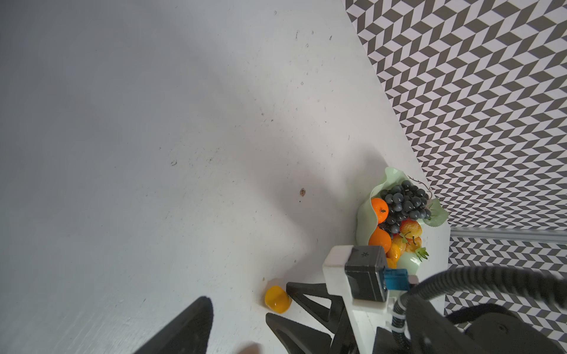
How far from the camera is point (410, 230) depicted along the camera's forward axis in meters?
0.388

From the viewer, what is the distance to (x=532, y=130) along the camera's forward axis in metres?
0.464

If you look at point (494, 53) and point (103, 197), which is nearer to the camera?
point (103, 197)

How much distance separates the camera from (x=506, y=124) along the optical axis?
0.475 m

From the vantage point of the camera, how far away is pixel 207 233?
208 mm

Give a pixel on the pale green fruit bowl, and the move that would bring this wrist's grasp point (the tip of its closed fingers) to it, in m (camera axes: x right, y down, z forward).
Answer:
(366, 211), offset (0.115, -0.013, 0.239)

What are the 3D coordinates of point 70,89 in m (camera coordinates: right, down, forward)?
(-0.173, -0.070, 0.151)

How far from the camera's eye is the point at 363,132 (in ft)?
1.405

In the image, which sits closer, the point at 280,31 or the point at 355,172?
the point at 280,31

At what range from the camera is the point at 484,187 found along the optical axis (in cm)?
63.5

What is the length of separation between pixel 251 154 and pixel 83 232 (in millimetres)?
161

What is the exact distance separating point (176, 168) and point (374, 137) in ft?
1.329

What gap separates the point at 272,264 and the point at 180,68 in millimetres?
231

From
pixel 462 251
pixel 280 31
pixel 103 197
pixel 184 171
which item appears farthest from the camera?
pixel 462 251

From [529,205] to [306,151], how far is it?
790 millimetres

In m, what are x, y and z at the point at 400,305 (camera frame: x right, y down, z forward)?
(0.072, 0.078, 0.141)

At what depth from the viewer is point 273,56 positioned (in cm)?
28.2

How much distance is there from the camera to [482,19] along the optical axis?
0.360 m
